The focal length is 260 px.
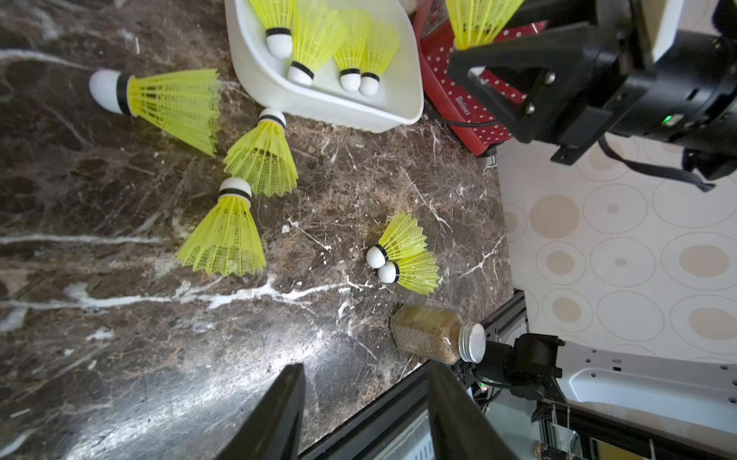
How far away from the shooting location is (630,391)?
319 millimetres

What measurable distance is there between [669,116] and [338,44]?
0.279 m

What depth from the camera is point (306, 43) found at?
27.3 centimetres

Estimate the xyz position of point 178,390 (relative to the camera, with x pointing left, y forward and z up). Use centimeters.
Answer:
(14.9, 20.5, -12.1)

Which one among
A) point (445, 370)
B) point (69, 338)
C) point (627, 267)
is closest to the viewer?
point (445, 370)

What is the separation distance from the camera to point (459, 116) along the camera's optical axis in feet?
1.615

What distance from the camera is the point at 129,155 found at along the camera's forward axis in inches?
7.85

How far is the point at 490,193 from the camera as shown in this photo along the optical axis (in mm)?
637

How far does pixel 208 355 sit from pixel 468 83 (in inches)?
11.50

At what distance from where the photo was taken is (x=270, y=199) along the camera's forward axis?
0.270m

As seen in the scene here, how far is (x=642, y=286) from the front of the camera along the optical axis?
553 millimetres

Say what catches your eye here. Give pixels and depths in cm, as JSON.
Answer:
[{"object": "jar", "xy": [434, 339], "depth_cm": 31.1}]

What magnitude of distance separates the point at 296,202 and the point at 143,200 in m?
0.130

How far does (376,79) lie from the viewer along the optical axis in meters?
0.354

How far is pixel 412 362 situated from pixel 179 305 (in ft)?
1.041

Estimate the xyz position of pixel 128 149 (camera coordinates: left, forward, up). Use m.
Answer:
(0.184, 0.199, 0.058)

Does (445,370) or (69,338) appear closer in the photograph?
(445,370)

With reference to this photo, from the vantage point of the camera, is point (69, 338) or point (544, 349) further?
point (544, 349)
